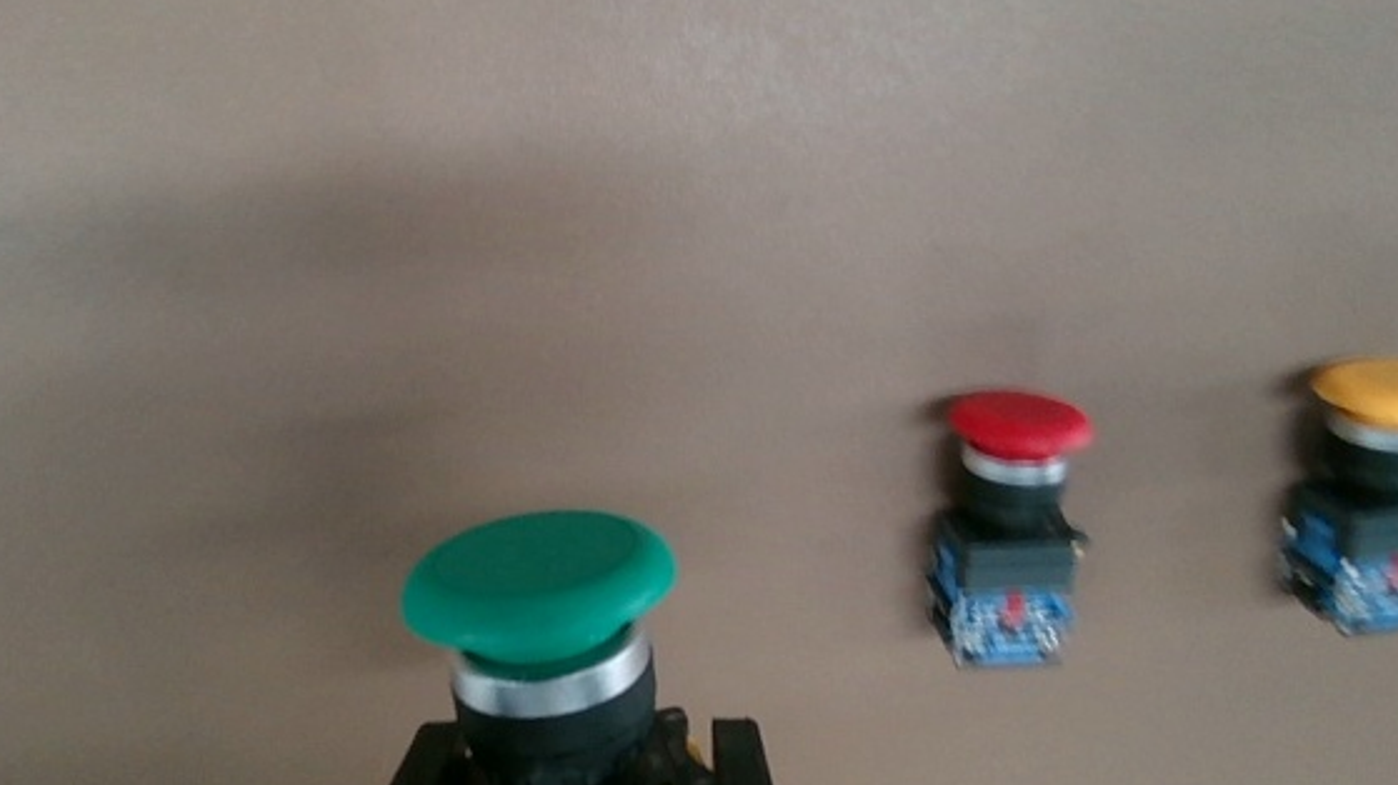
Question: Looking at a transparency of this image from the side where it reads correctly, is the red-capped button @ 1014,426 to the right or left? Format: JSON
Answer: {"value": "right"}

Question: If the red-capped button @ 1014,426 and the green-capped button @ 536,588 were accidentally swapped, on which side of the red-capped button @ 1014,426 would the green-capped button @ 536,588 then be, left or right? Format: JSON
Answer: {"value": "right"}

Question: With only the camera's flash as light, would the red-capped button @ 1014,426 receive more flash light than the green-capped button @ 536,588? Format: JSON
Answer: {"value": "no"}

Question: If the gripper ignored the item closer to the image's top edge, which of the green-capped button @ 536,588 or the red-capped button @ 1014,426 would it pick? Format: JSON
Answer: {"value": "the green-capped button"}

Question: In top-left-origin pixel coordinates, would checking whether the y of the red-capped button @ 1014,426 exceeds the y of the green-capped button @ 536,588 return true? Format: JSON
Answer: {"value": "no"}

Question: Which statement about distance from the camera is false: the green-capped button @ 536,588 is nearer or the red-capped button @ 1014,426 is nearer? Format: JSON
Answer: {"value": "the red-capped button is nearer"}

